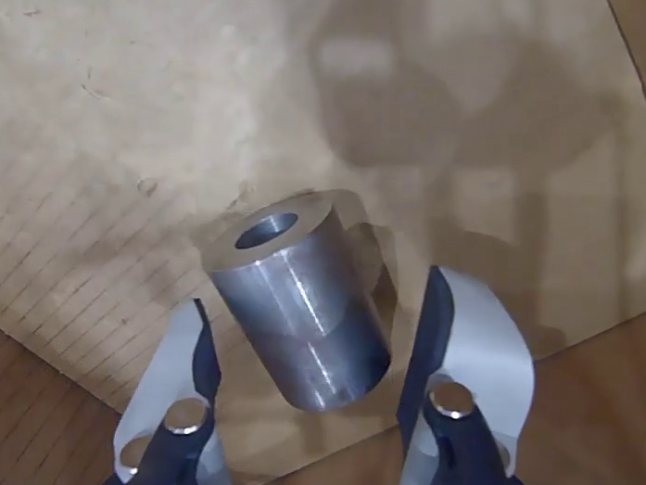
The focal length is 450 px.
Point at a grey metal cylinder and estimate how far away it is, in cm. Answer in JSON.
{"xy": [296, 285], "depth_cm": 10.7}
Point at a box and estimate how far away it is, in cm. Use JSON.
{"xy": [31, 23], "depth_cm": 11.0}
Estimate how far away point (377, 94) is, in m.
0.116
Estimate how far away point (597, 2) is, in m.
0.101
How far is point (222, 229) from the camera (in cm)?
14.1
